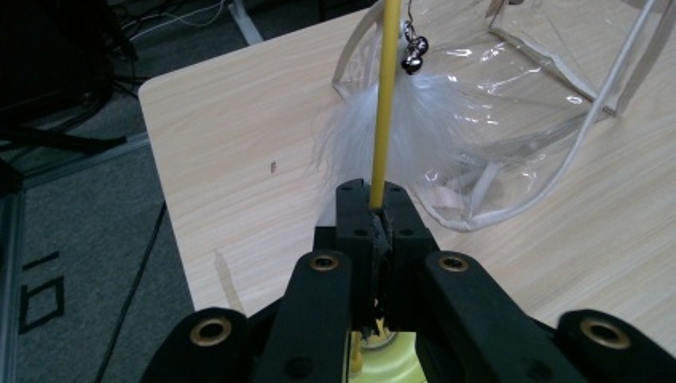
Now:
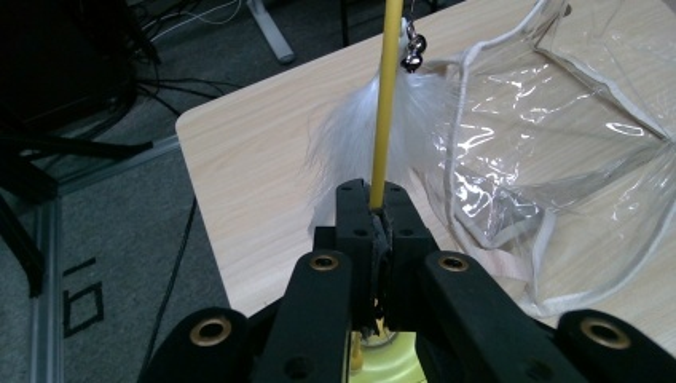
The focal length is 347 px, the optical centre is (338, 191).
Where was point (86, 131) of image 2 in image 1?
[57, 126]
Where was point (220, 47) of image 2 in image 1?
[200, 47]
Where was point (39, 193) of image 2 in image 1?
[1, 186]
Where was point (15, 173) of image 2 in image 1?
out of view
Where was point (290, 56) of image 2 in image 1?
hidden
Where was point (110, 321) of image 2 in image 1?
[71, 316]
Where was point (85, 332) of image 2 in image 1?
[42, 328]
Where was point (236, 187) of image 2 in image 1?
[195, 146]
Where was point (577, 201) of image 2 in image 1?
[523, 160]
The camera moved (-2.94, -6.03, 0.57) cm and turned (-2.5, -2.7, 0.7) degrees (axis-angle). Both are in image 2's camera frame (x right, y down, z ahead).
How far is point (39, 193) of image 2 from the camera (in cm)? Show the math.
In image 1: (1, 186)
Lens distortion: small
Without the rotation = (1, 186) rotated by (2.5, 2.7, -0.7) degrees = (31, 175)
Parallax in y = 175 - 193 = -18 px
Pixels from centre = 175 - 191 = -16 px
Depth = (focal length * move down - pixels from centre * move ahead) / parallax = (347 * (-6.03) - (-16) * 0.57) / (-18) = (-2092.41 - (-9.12)) / (-18) = -2083.29 / (-18) = 115.7 cm
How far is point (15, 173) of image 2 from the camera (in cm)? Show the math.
In image 1: out of view, so can't triangulate
Estimated depth: about 106.5 cm
